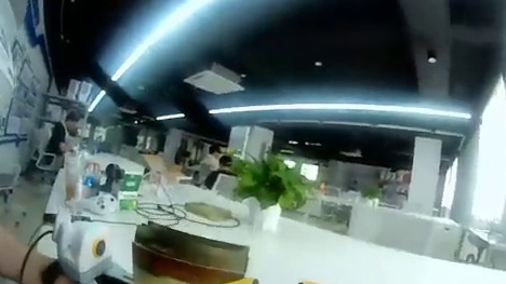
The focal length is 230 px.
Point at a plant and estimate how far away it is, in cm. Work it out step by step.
Position in the image: (266, 180)
Opposite edges: (233, 163), (305, 201)
Size in the image = √((305 − 233)² + (201 − 163)²) = 81 px
Physical size ≈ 33.5 cm
Distance = focal length × physical size / size in the image = 230 × 33.5 / 81 = 95.1 cm
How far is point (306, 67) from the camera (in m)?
3.312
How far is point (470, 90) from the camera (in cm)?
263.6
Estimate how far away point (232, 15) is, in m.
2.333
